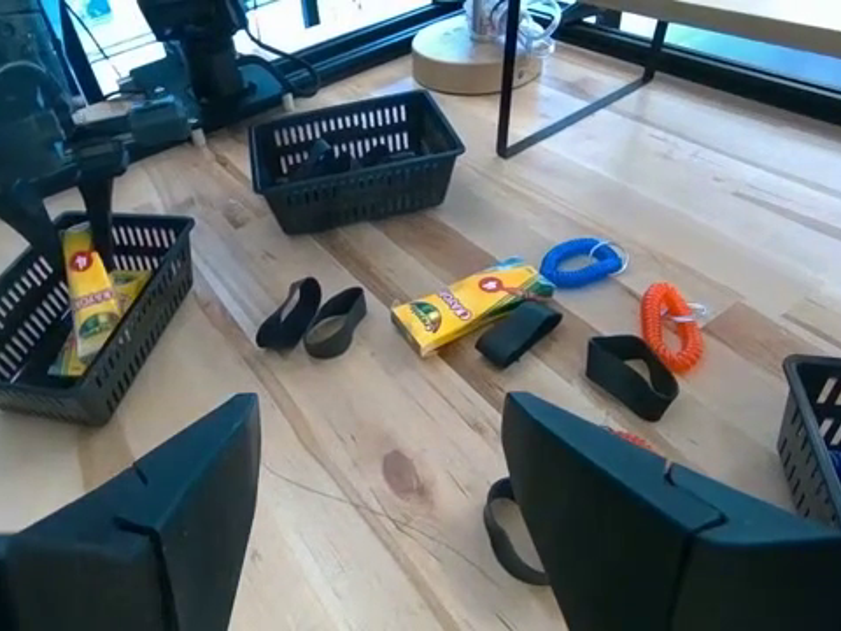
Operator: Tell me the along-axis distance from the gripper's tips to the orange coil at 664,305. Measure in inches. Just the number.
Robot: 9.0
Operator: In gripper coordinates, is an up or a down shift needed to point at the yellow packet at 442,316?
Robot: down
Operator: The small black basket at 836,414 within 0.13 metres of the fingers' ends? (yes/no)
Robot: no
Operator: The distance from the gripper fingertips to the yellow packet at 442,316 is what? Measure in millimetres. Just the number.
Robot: 244
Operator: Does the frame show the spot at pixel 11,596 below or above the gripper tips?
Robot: below
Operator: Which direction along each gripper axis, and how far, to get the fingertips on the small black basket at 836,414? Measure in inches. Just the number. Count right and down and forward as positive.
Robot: [8.5, 3.1, 5.1]
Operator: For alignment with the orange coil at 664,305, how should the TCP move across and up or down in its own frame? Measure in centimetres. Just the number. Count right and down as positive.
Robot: [18.7, 6.0]
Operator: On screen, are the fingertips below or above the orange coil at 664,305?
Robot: below
